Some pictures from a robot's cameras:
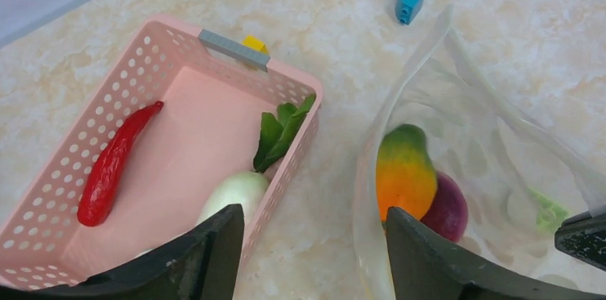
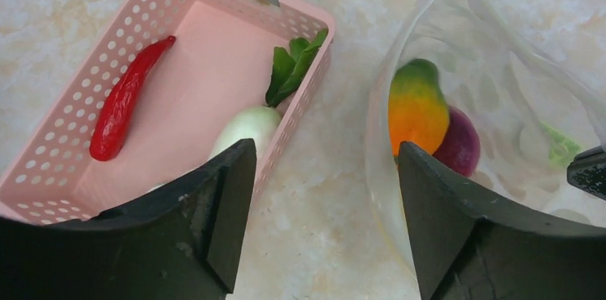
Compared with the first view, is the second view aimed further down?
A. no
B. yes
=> B
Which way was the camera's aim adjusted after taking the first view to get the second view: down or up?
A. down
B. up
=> A
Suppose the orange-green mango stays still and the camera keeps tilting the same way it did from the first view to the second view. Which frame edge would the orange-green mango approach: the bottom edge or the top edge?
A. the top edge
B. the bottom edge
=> A
